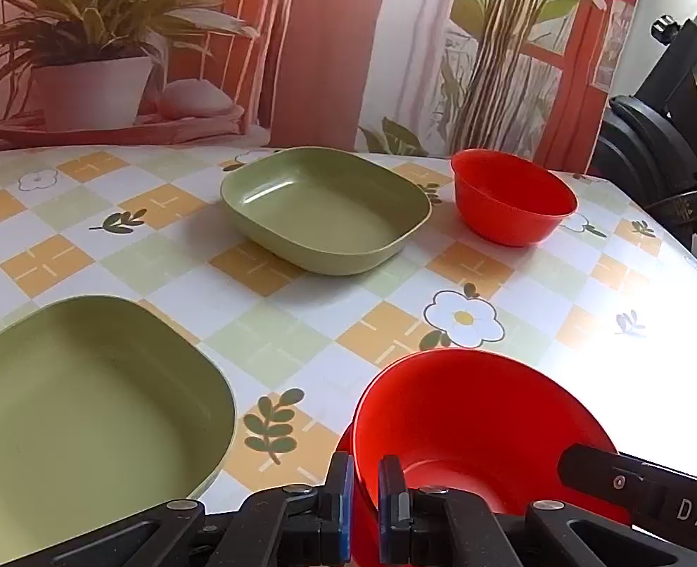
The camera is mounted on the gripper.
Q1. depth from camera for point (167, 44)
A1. About 20.4 in.

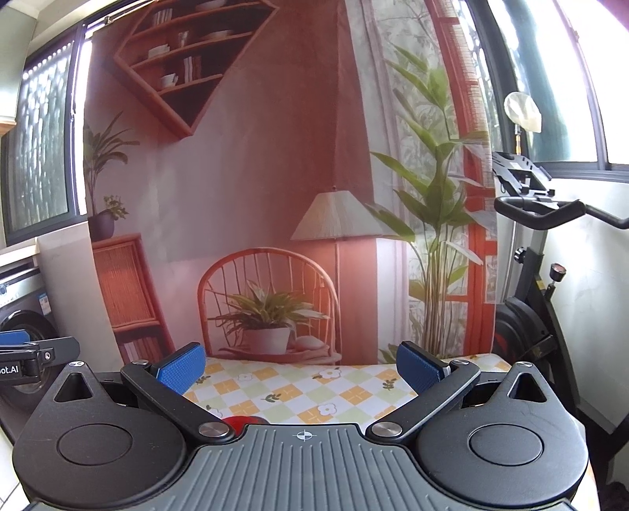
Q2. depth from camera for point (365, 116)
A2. About 26.3 in.

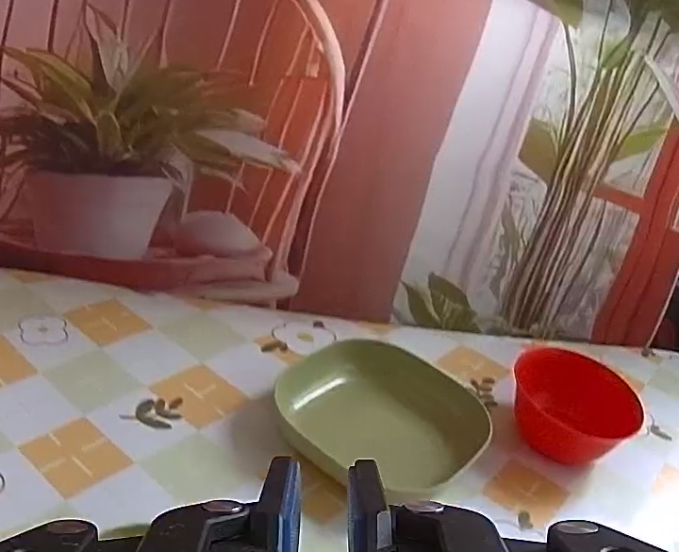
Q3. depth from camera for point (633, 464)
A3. About 21.5 in.

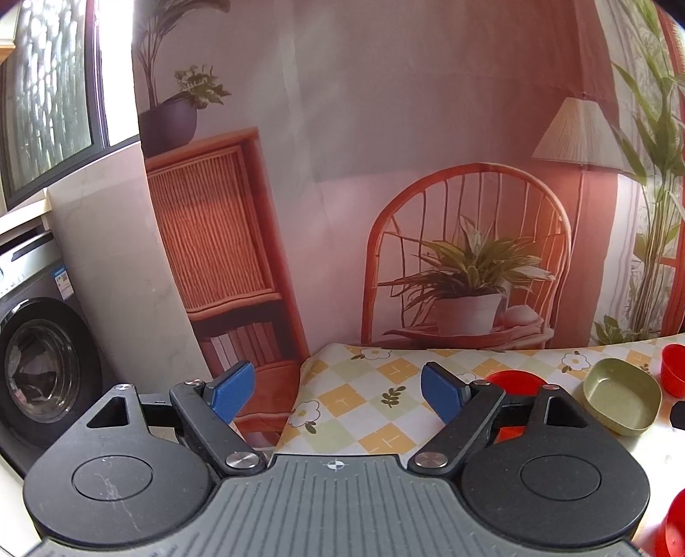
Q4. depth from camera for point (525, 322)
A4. About 22.7 in.

